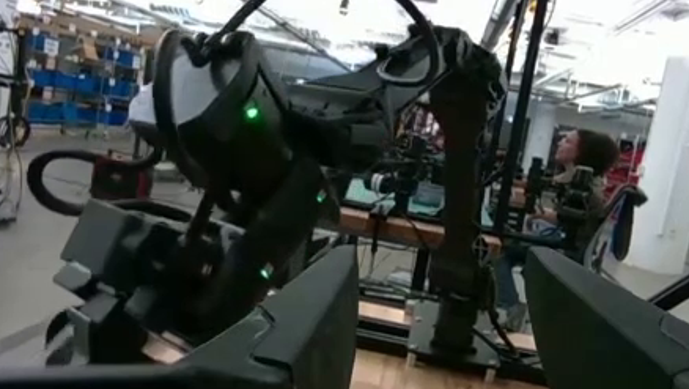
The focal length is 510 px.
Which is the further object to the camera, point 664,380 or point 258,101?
point 258,101

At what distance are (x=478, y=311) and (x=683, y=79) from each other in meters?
4.672

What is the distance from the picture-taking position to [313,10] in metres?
5.149

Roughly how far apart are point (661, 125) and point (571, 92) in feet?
3.104

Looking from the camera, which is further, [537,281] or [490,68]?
[490,68]

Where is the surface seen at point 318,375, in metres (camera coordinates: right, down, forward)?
(-0.003, 0.026, 0.074)

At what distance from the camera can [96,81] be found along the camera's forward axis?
549.5cm

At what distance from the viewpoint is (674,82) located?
167.18 inches

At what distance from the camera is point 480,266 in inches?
25.56

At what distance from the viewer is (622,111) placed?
483.6cm

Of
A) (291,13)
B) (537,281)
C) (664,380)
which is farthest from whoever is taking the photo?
(291,13)

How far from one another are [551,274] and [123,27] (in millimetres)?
6203

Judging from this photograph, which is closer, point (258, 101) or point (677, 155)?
point (258, 101)

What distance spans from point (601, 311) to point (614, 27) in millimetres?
5503

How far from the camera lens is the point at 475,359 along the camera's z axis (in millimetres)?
668

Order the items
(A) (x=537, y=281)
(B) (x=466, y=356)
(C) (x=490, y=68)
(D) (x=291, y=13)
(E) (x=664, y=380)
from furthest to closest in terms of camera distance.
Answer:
(D) (x=291, y=13)
(B) (x=466, y=356)
(C) (x=490, y=68)
(A) (x=537, y=281)
(E) (x=664, y=380)

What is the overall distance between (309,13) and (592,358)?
17.807 feet

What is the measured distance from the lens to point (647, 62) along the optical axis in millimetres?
4604

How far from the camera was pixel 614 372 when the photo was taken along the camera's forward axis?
0.068 m

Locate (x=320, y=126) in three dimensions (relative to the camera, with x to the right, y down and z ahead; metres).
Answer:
(-0.013, -0.038, 0.287)

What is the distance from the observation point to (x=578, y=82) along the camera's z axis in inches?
193.57

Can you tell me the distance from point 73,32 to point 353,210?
4.689 meters

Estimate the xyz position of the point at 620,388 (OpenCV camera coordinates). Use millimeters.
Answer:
(38, 27, 66)
